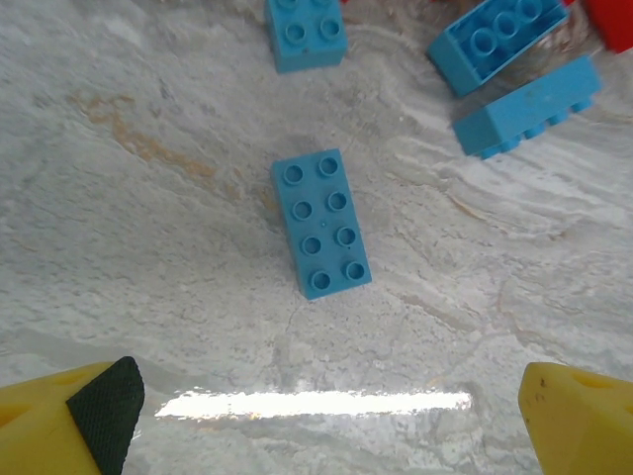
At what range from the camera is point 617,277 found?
0.228m

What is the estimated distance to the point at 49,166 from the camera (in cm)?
17.1

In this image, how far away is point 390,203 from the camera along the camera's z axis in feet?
0.660

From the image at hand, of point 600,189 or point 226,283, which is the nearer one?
point 226,283

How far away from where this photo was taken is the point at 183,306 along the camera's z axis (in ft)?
0.595

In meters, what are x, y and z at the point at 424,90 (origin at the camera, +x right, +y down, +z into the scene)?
(0.055, -0.078, 0.205)

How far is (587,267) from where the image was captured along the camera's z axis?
22.4cm

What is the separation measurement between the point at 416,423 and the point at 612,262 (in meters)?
0.150

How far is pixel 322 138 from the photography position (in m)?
0.194

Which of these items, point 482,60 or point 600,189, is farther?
point 600,189

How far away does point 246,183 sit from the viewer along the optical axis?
0.614 feet

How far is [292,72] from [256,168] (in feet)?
0.168

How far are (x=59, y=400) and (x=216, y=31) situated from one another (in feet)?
0.566

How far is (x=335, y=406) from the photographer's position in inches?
7.68

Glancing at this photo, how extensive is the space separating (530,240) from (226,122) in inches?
6.92

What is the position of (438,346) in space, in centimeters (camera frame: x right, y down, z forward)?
(6.2, 5.8, 20.6)

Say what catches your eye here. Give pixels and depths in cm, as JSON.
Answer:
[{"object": "small light blue square brick", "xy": [306, 33], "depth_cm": 17.0}]

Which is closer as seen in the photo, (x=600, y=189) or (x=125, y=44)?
(x=125, y=44)
